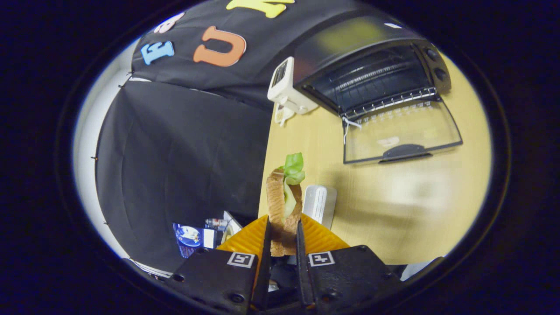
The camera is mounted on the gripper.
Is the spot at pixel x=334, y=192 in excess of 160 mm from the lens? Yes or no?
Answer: Yes.
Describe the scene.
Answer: A fisheye view shows a two-fingered gripper with orange ribbed fingers at a light wooden table, with a piece of bread and something leafy green between the fingers. A black appliance with an open clear door and a white device are further back on the table. Black fabric covers the left side and the back, with large colourful letters near the top.
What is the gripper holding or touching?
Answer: Bread with something leafy green
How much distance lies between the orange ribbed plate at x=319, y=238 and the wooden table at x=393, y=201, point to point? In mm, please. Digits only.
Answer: 221
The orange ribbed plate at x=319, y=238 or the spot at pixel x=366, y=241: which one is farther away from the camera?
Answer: spot at pixel x=366, y=241
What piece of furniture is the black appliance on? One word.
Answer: Table
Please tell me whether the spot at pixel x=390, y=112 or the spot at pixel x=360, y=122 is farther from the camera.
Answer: spot at pixel x=360, y=122
